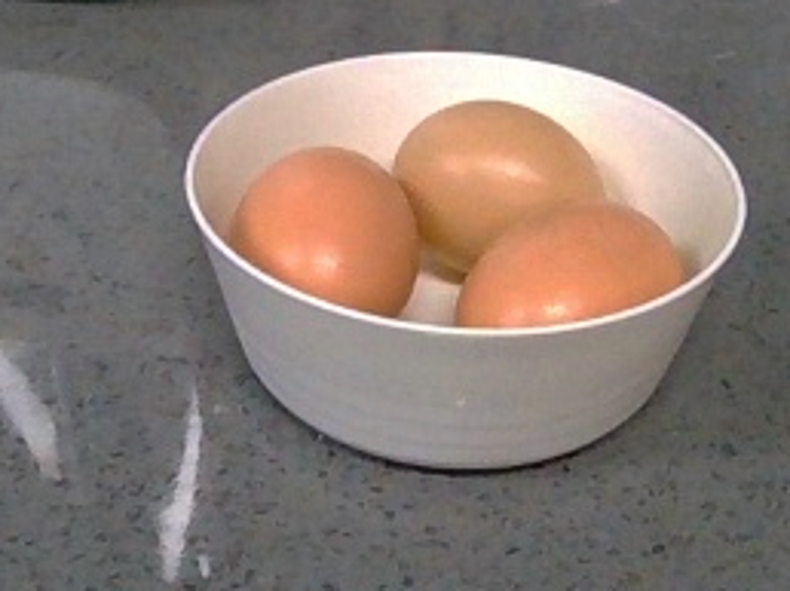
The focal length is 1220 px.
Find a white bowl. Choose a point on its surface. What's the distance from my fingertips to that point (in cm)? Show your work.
Where the fingertips would meet: at (456, 476), depth ≈ 10.0 cm
White bowl: at (408, 387), depth ≈ 22.7 cm
Ahead = object depth - fingertip depth = 22.7 - 10.0 = 12.7 cm
Right of the fingertips ≈ 0.1 cm
Down from the fingertips ≈ 1.2 cm
Total distance = √(ahead² + right² + down²) = √(12.7² + 0.1² + 1.2²) = 12.8 cm
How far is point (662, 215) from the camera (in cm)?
28.1
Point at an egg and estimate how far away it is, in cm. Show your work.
Location: (329, 225)
Edges: (252, 183), (419, 267)
Apparent size = √((419 - 252)² + (267 - 183)²) = 187 px
Physical size ≈ 4.1 cm
Depth = focal length × physical size / apparent size = 1220 × 4.1 / 187 = 26.7 cm
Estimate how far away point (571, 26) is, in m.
0.456
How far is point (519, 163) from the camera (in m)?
0.277
